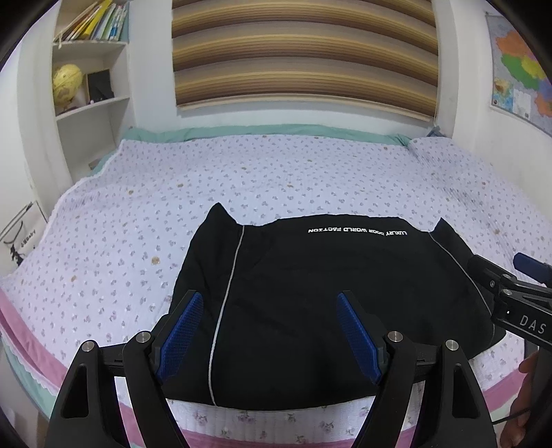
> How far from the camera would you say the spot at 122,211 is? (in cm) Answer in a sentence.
The depth is 57.2 centimetres.
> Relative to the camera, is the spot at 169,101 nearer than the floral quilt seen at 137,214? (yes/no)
no
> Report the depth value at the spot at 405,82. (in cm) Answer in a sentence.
Its depth is about 72.2 centimetres.
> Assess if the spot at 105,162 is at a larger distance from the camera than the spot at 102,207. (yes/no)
yes
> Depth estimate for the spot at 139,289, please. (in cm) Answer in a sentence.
It's about 36.2 centimetres away.
